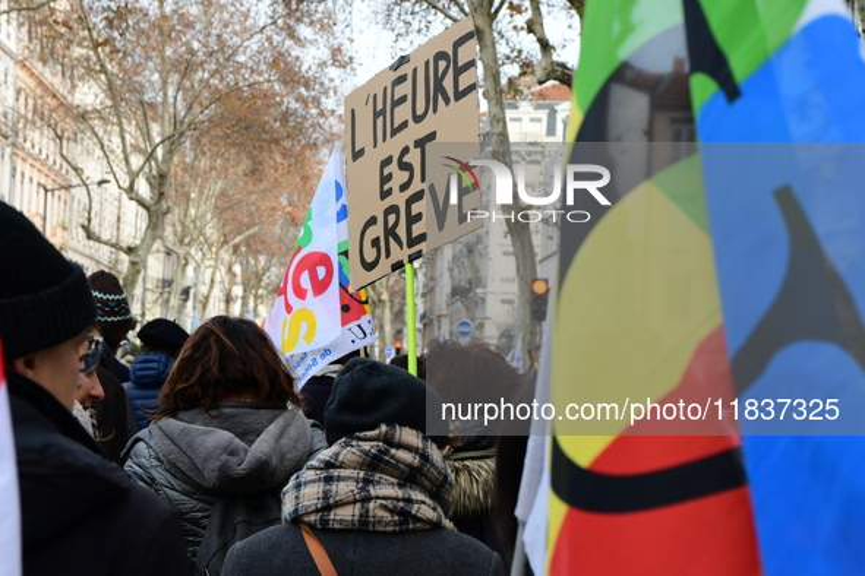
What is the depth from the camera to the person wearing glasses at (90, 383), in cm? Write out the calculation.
Opposite edges: (97, 330), (84, 429)
Real size parallel to the image plane ≈ 22.5 cm
Size in the image = √((97 − 84)² + (429 − 330)²) = 100 px
Focal length ≈ 1080 px
Depth = focal length × real size / size in the image = 1080 × 22.5 / 100 = 243.0 cm
